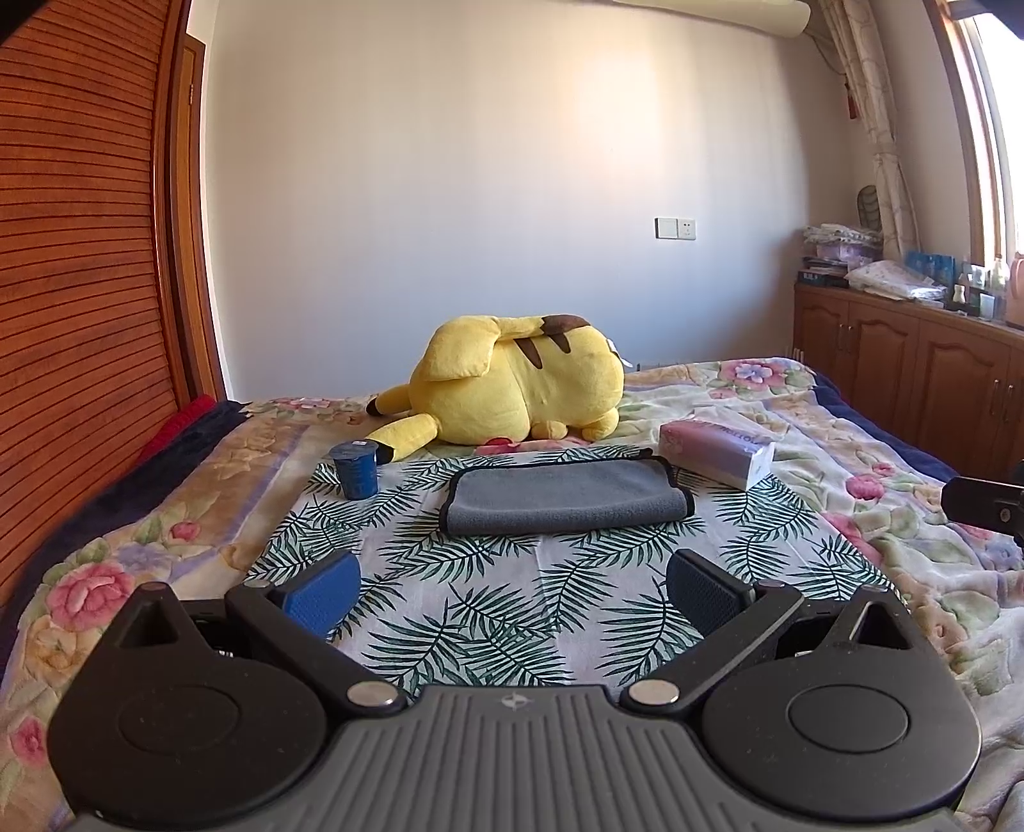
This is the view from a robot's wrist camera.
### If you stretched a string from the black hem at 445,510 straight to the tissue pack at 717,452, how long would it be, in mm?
356

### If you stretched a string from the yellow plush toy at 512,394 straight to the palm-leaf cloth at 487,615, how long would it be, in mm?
459

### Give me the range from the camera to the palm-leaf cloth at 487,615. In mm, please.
394

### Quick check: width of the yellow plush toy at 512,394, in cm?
21.7

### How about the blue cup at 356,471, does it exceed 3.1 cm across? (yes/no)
Yes

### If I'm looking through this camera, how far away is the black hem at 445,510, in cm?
52.4

